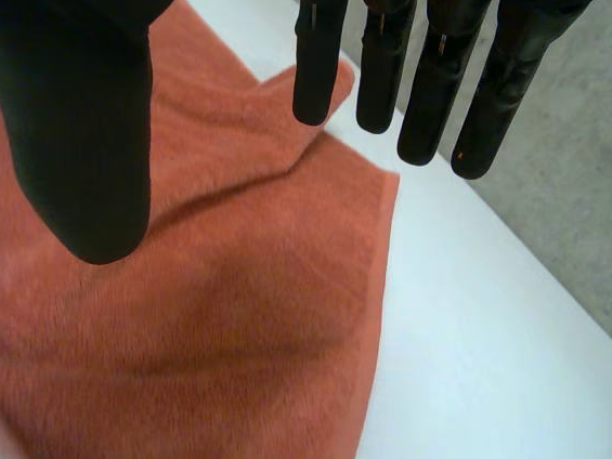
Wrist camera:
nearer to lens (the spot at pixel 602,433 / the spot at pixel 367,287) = spot at pixel 367,287
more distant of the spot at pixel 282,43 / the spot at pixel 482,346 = spot at pixel 282,43
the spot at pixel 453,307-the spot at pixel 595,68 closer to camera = spot at pixel 453,307
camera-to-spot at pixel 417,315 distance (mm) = 352
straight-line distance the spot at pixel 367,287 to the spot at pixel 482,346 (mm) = 129
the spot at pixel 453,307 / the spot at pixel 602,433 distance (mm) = 190
